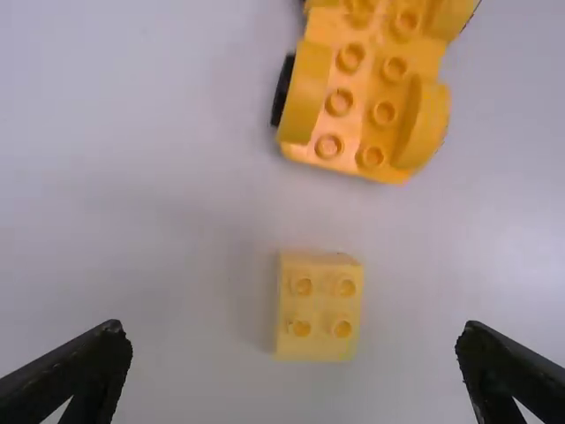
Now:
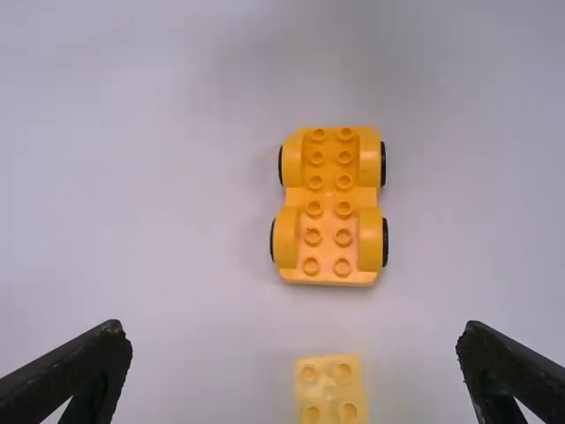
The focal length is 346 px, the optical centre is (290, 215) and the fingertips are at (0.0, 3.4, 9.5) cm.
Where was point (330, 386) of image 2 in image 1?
[327, 300]
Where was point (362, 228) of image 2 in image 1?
[419, 112]
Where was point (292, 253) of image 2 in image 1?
[311, 126]
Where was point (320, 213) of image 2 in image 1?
[360, 67]
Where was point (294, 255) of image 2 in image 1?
[313, 129]
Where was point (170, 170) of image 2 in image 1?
out of view
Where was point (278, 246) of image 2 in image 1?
[292, 109]
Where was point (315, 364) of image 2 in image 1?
[313, 274]
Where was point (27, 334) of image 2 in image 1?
out of view
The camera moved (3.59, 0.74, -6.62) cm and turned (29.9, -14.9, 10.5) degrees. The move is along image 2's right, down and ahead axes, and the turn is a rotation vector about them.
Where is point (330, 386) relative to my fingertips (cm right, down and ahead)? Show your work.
Match in image 1: (327, 300)
Lens distortion: small
With the camera's turn undone = (327, 300) rotated by (-29.9, 14.9, -10.5) degrees = (500, 542)
Disparity in x = 500 − 330 = 170 px
Pixels from centre = 500 − 290 = 210 px
Depth = (focal length × move right − pixels from centre × move ahead) / disparity = (346 × 3.59 − 210 × (-6.62)) / 170 = (1242.14 − (-1390.2)) / 170 = 2632.34 / 170 = 15.5 cm
Right of the camera = (x − centre x) × depth / focal length = (330 − 290) × 15.5 / 346 = 1.8 cm
Down from the camera = (y − centre y) × depth / focal length = (386 − 215) × 15.5 / 346 = 7.7 cm
From the fingertips = (right, down, depth) − fingertips = (1.8, 7.7, 15.5) − (0.0, 3.4, 9.5) = (1.8, 4.3, 6.0) cm
Between the fingers? no
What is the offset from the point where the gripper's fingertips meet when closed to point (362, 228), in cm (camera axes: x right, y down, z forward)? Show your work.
Match in image 1: (419, 112)
Lens distortion: small
With the camera's turn undone = (419, 112) rotated by (-29.9, 14.9, -10.5) degrees = (522, 262)
Disparity in x = 522 − 362 = 160 px
Pixels from centre = 522 − 290 = 232 px
Depth = (focal length × move right − pixels from centre × move ahead) / disparity = (346 × 3.59 − 232 × (-6.62)) / 160 = (1242.14 − (-1535.84)) / 160 = 2777.98 / 160 = 17.4 cm
Right of the camera = (x − centre x) × depth / focal length = (362 − 290) × 17.4 / 346 = 3.6 cm
Down from the camera = (y − centre y) × depth / focal length = (228 − 215) × 17.4 / 346 = 0.7 cm
From the fingertips = (right, down, depth) − fingertips = (3.6, 0.7, 17.4) − (0.0, 3.4, 9.5) = (3.6, -2.7, 7.9) cm
Between the fingers? no
